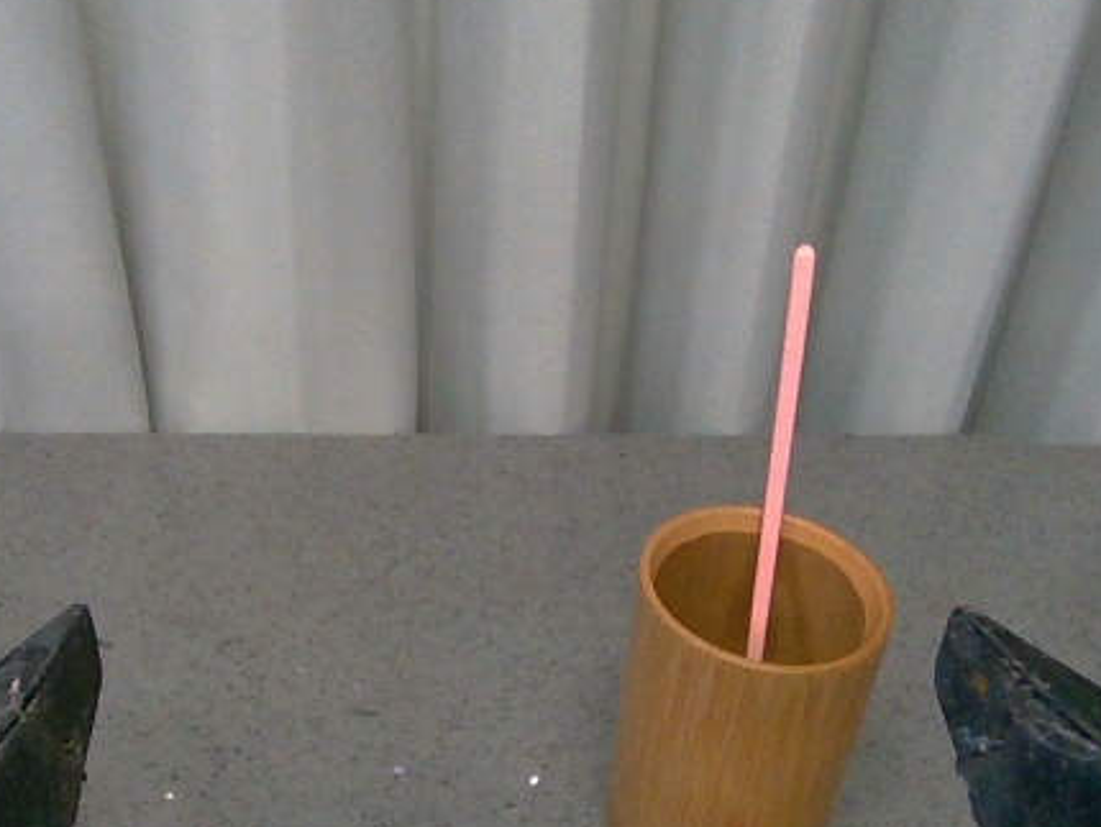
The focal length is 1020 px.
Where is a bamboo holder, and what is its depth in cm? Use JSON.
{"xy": [736, 748], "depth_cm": 32.3}
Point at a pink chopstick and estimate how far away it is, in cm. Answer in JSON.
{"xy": [792, 359], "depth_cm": 35.6}
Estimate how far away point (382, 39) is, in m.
0.536
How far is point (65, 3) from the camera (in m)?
0.524
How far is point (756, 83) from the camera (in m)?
0.555
